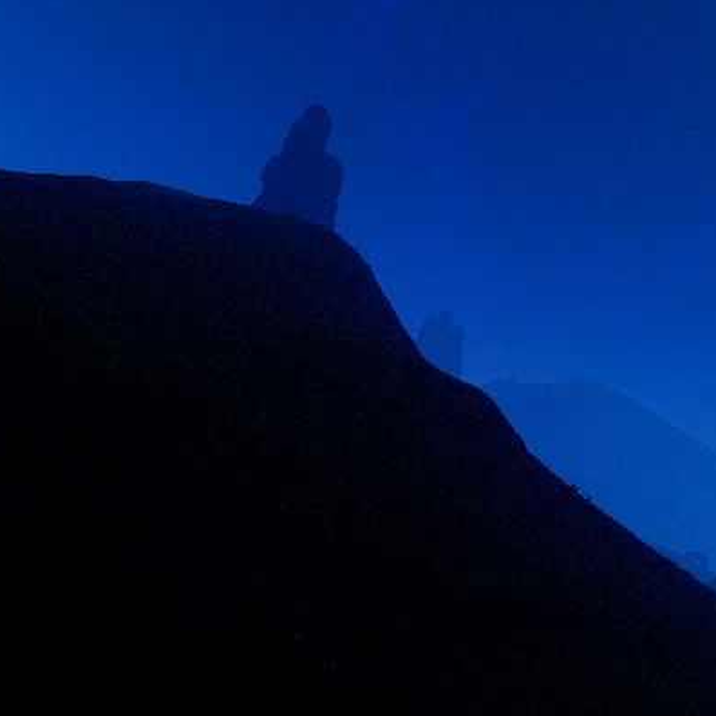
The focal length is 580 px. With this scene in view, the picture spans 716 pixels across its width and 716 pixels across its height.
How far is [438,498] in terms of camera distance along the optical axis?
20574mm

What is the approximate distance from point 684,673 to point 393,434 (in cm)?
1282

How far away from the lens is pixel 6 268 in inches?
815

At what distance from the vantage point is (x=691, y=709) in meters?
18.3

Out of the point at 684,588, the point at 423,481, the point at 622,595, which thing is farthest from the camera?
the point at 684,588

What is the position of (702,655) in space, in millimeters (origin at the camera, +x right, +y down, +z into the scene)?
(13555, 11808, 25094)

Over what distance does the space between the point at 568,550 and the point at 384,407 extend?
11930mm

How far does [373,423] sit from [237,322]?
8586 mm

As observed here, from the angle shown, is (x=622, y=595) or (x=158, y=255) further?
(x=158, y=255)

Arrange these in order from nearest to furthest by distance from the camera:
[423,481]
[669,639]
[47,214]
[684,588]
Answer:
[423,481] < [669,639] < [47,214] < [684,588]

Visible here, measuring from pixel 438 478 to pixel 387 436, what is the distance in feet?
8.32

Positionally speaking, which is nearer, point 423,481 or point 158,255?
point 423,481

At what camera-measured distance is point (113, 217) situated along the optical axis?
108 ft

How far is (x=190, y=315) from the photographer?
2656cm

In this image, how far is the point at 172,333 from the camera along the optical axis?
24419 millimetres

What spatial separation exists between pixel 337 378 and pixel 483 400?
38.9 ft

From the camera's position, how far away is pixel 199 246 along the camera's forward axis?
34465 mm

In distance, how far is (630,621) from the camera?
22903mm

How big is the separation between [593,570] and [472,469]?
6872 mm

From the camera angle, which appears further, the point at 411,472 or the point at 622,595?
the point at 622,595

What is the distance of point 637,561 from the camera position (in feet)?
109

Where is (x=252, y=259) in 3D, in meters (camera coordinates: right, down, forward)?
(-6.96, -6.45, 37.12)

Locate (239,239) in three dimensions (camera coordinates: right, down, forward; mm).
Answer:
(-8417, -8378, 40006)
